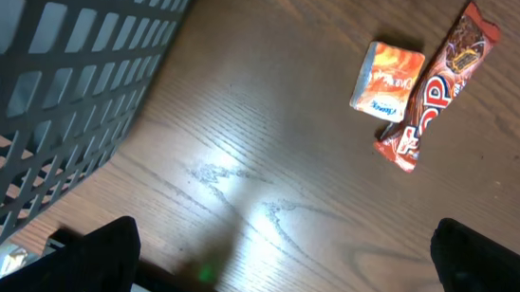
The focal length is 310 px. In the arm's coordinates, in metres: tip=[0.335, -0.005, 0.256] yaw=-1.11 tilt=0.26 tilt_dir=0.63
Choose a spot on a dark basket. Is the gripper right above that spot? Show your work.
Dark basket: at (82, 13)
Where the gripper would land: (292, 108)
Gap right in the picture ~ -0.112 m
Gap up in the picture ~ 0.078 m
Picture right, in the arm's axes = (cos(yaw), sin(yaw)) = (cos(-1.11), sin(-1.11)) = (0.445, -0.896)
Picture up, in the arm's axes = (-sin(yaw), cos(yaw)) = (0.896, 0.445)
Move = gap right * picture right + gap up * picture up = -0.112 * (0.445, -0.896) + 0.078 * (0.896, 0.445) = (0.020, 0.135) m
Goal = tip + move = (0.335, -0.005) + (0.020, 0.135) = (0.355, 0.130) m
Distance to move = sqrt(0.020**2 + 0.135**2) = 0.136 m
Lined up (within 0.02 m)? 0.136 >= 0.02, so no
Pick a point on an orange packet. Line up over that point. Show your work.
Orange packet: at (391, 65)
Where the gripper would land: (292, 108)
Gap right in the picture ~ 0.100 m
Gap up in the picture ~ 0.050 m
Picture right, in the arm's axes = (cos(yaw), sin(yaw)) = (cos(-1.11), sin(-1.11)) = (0.445, -0.896)
Picture up, in the arm's axes = (-sin(yaw), cos(yaw)) = (0.896, 0.445)
Move = gap right * picture right + gap up * picture up = 0.100 * (0.445, -0.896) + 0.050 * (0.896, 0.445) = (0.089, -0.067) m
Goal = tip + move = (0.335, -0.005) + (0.089, -0.067) = (0.424, -0.072) m
Distance to move = sqrt(0.089**2 + (-0.067)**2) = 0.111 m
Already lined up (within 0.02 m)? 0.111 >= 0.02, so no
